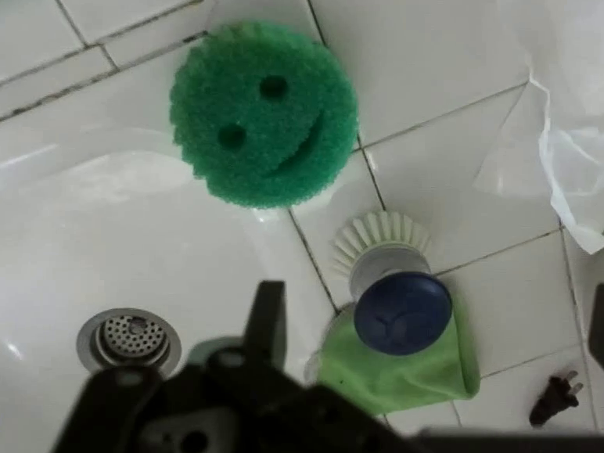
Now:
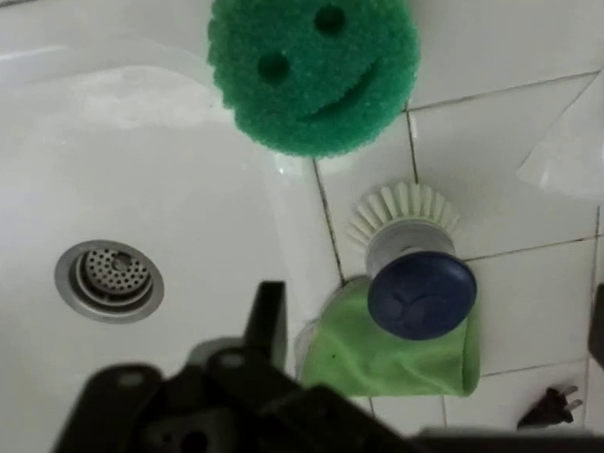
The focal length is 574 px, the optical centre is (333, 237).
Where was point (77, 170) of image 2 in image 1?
[81, 248]
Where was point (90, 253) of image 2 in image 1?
[107, 323]
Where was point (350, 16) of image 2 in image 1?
[289, 80]
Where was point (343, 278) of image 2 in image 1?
[336, 308]
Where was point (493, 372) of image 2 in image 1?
[493, 371]
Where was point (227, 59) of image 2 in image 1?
[190, 137]
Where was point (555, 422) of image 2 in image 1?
[561, 408]
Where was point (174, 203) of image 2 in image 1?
[176, 262]
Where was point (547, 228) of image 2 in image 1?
[513, 229]
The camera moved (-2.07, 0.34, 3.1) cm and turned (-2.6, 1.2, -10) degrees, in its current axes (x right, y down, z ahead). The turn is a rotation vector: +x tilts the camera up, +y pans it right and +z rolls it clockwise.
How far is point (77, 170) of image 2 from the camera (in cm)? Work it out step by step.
Match in image 1: (81, 248)
Lens distortion: small
Without the rotation = (81, 248) rotated by (2.6, -1.2, 10) degrees = (70, 177)
Disparity in x = 70 - 77 = -7 px, too small to triangulate
Depth by eye ≈ 54.3 cm
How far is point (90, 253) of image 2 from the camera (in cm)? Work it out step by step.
Match in image 1: (107, 323)
Lens distortion: small
Without the rotation = (107, 323) rotated by (2.6, -1.2, 10) degrees = (85, 256)
Disparity in x = 85 - 90 = -5 px, too small to triangulate
Depth by eye ≈ 62.7 cm
